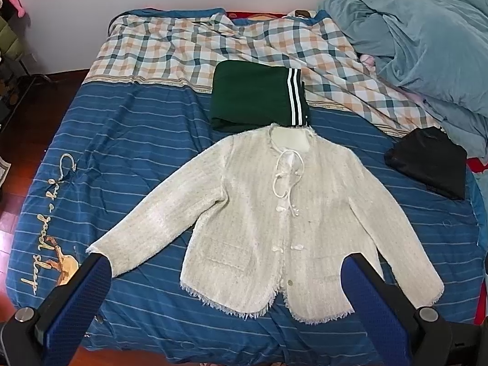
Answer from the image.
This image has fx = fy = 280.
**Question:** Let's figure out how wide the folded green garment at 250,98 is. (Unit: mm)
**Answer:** 296 mm

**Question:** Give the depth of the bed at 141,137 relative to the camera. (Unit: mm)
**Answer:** 838 mm

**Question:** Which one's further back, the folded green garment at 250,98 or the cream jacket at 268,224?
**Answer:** the folded green garment

